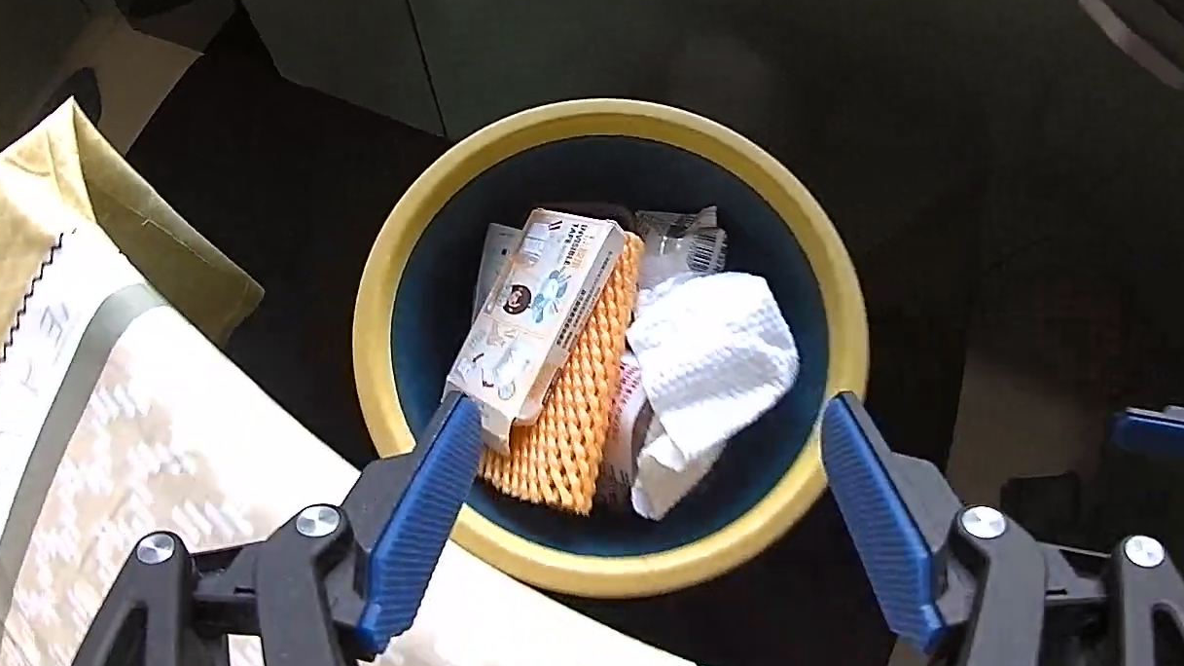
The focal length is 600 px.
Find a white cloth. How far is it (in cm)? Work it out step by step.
Location: (711, 343)
Edge pixels: (648, 397), (785, 392)
Size in pixels = √((785 - 648)² + (397 - 392)²) = 137 px
Physical size ≈ 5.9 cm
Distance from the camera = focal length · physical size / size in pixels = 600 · 5.9 / 137 = 25.8 cm
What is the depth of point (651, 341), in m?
0.260
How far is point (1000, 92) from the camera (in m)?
0.462
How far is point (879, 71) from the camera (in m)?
0.505
